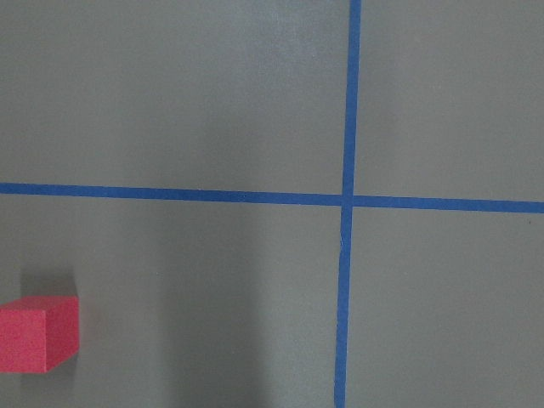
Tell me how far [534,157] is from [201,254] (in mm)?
312

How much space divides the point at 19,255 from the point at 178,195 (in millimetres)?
160

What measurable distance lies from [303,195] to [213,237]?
0.299 ft

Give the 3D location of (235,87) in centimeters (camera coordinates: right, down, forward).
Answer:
(-3.4, -10.6, 35.8)

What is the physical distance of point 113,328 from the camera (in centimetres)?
36.3

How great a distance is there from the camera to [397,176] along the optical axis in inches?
13.93

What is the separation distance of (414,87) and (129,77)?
26.0cm

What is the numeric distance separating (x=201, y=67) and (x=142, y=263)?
7.43 inches

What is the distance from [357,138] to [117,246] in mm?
241

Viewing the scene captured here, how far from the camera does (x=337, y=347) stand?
35.7 centimetres

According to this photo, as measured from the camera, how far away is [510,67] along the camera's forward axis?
0.349 meters

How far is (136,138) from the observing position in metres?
0.361

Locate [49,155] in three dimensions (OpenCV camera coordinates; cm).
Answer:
(-20.7, -4.3, 36.4)

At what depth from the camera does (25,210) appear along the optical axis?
1.198 feet

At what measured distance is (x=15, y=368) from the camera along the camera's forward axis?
31.3 centimetres

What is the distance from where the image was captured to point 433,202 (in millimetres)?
353

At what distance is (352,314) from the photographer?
1.169ft

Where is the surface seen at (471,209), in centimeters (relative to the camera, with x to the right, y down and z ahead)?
(17.9, 0.6, 35.2)
